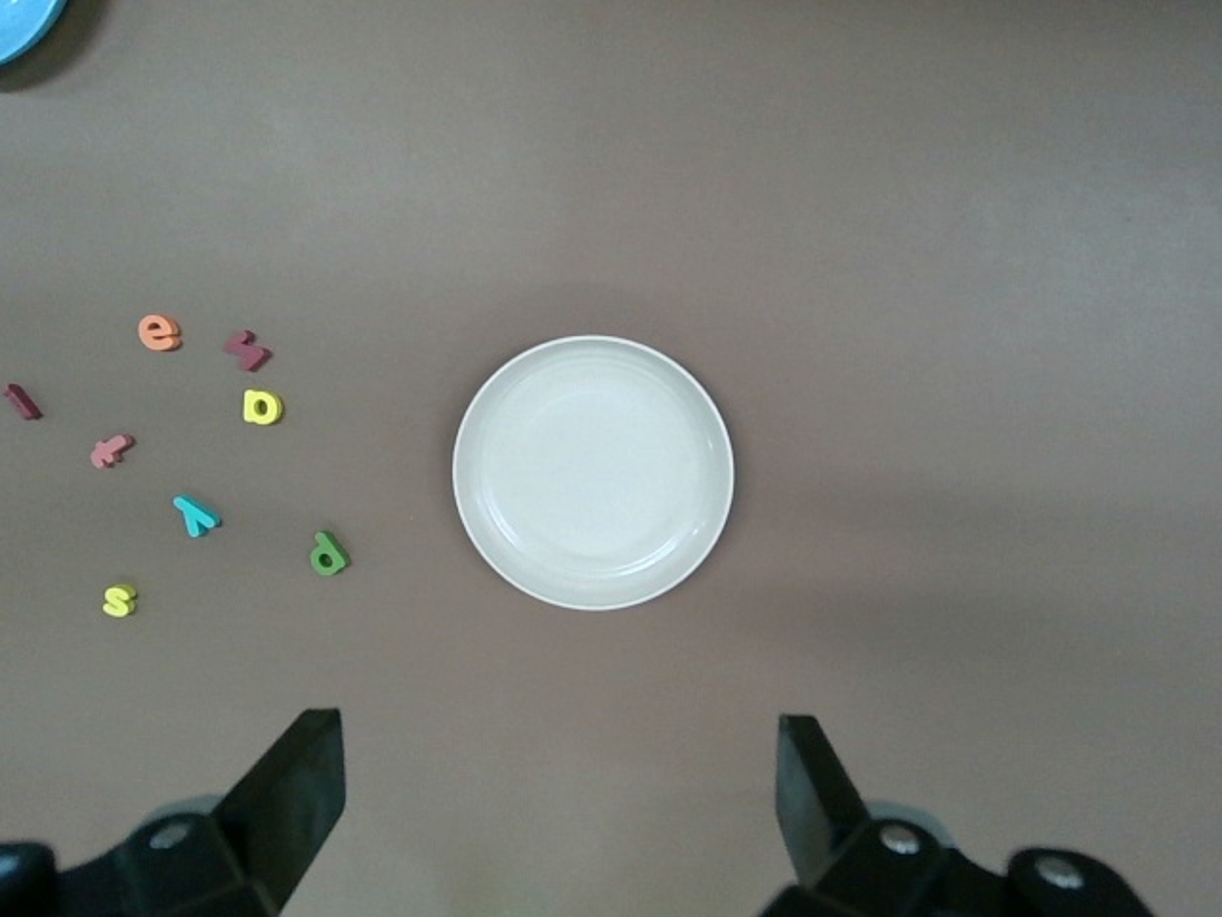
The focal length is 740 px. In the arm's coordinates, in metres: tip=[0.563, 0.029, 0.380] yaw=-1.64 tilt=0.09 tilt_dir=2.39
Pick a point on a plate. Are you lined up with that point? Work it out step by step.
Plate: pixel (592, 447)
Where the gripper would land: (624, 447)
Gap right in the picture ≈ -0.023 m
Gap up in the picture ≈ -0.001 m
Picture right, in the arm's axes = (cos(yaw), sin(yaw)) = (cos(-1.64), sin(-1.64)) = (-0.069, -0.998)
Picture up, in the arm's axes = (-sin(yaw), cos(yaw)) = (0.998, -0.069)
Move = gap right × picture right + gap up × picture up = -0.023 × (-0.069, -0.998) + (-0.001) × (0.998, -0.069) = (0.001, 0.023) m
Goal = tip + move = (0.563, 0.029) + (0.001, 0.023) = (0.564, 0.052) m
Length of the move = √(0.001² + 0.023²) = 0.023 m
Lined up (within 0.02 m)? 0.023 ≥ 0.02, so no
